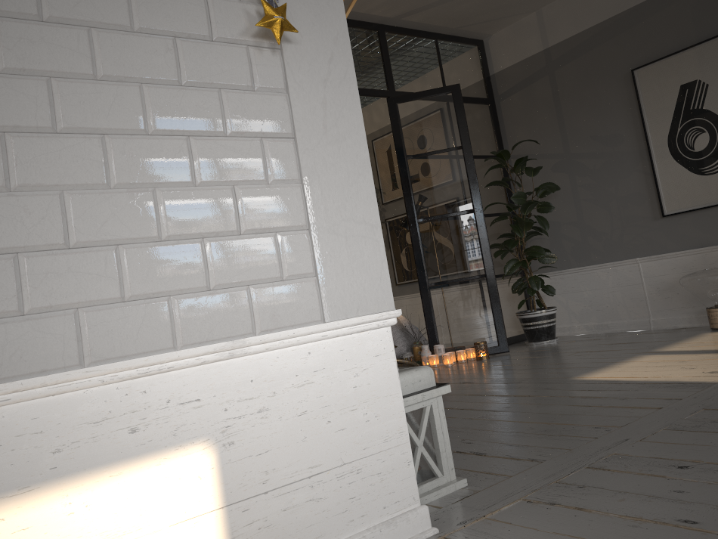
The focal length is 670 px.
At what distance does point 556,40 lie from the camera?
19.4 feet

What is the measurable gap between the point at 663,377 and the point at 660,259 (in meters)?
2.27

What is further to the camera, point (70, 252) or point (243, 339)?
point (243, 339)

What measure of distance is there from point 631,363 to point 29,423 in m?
3.51

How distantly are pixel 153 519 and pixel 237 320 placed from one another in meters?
0.44

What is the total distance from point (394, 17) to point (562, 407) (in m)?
3.88

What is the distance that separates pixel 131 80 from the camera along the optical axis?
1.47 m

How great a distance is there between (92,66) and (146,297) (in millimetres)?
509

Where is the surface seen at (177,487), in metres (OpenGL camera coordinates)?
(-0.38, -0.45, -1.44)

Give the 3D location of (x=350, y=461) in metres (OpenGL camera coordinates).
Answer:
(-0.02, -0.48, -1.70)

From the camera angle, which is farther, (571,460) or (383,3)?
(383,3)

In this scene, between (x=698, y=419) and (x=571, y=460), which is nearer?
(x=571, y=460)

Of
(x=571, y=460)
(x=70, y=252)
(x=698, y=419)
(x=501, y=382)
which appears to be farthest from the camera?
(x=501, y=382)

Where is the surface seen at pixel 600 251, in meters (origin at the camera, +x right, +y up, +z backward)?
(2.11, 0.16, -5.83)

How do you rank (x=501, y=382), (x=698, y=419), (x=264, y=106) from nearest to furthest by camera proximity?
(x=264, y=106), (x=698, y=419), (x=501, y=382)

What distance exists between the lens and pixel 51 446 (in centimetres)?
131

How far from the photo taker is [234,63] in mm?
1623

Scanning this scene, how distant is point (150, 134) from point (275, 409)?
0.69 m

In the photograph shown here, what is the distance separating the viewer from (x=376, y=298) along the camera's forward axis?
1.79 m

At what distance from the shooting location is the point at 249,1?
1680 mm

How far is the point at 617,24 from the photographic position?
17.8ft

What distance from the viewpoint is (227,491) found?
1505 mm

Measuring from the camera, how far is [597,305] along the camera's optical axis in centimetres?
591
